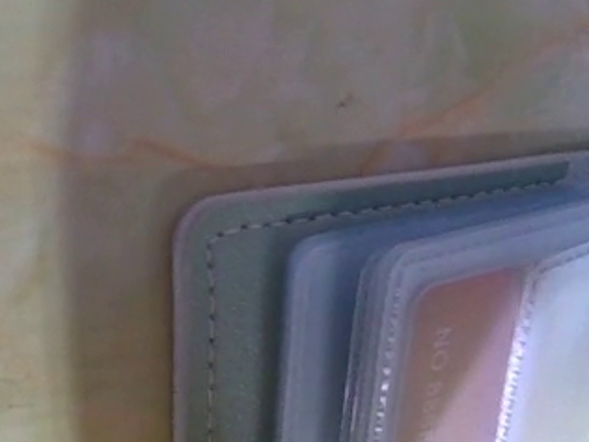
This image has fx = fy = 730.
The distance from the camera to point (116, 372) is 79 millimeters.
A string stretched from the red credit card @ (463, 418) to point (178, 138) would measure 55 millimeters.
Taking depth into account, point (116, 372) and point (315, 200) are 30 millimeters apart.
